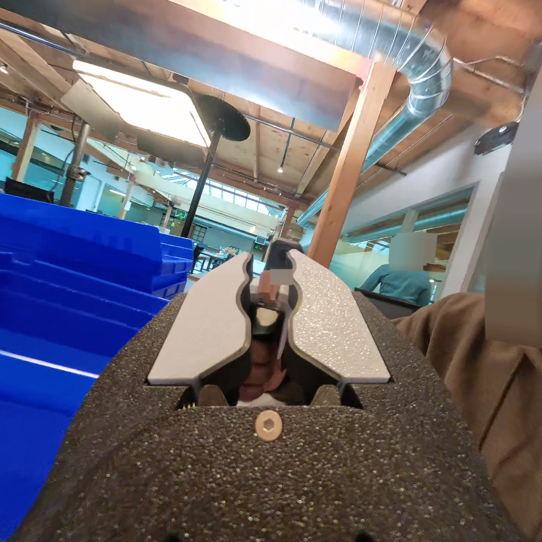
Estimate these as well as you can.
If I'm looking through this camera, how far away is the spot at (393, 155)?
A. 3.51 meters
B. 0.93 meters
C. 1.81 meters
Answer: A.
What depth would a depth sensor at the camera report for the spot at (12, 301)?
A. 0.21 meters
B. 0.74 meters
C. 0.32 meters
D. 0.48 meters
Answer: C.
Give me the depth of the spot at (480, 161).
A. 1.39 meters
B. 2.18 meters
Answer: B.
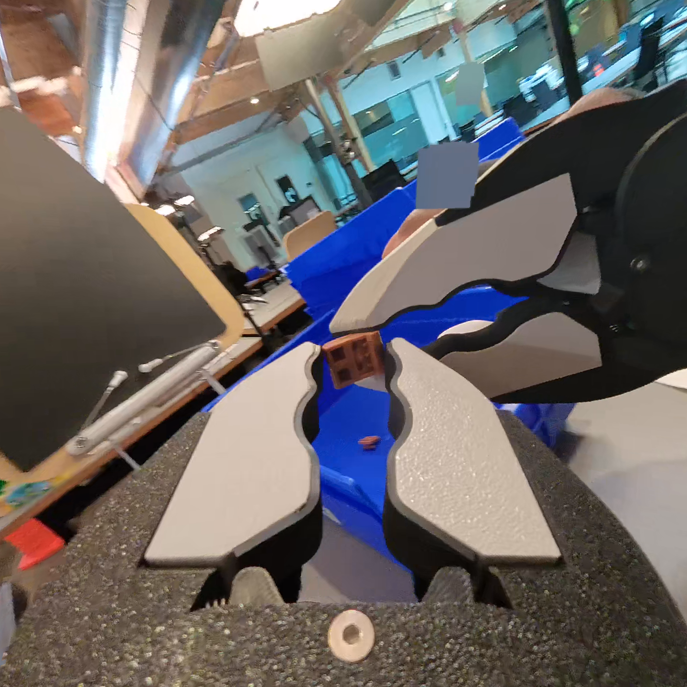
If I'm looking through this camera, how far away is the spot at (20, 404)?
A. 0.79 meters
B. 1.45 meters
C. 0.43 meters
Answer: C.
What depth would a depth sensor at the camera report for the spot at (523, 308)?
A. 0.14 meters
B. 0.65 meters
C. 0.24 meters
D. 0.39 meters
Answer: A.
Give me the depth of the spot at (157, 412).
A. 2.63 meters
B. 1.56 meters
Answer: B.
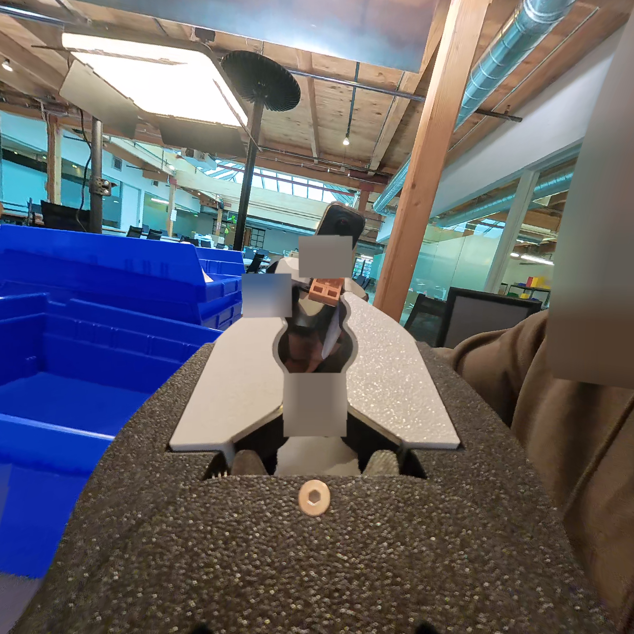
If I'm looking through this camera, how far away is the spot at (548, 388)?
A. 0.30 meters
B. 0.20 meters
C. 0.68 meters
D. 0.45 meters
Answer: A.
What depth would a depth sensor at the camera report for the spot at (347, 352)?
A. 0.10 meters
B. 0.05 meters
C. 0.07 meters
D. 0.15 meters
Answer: A.
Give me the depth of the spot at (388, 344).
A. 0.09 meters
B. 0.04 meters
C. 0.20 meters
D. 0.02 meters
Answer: A.
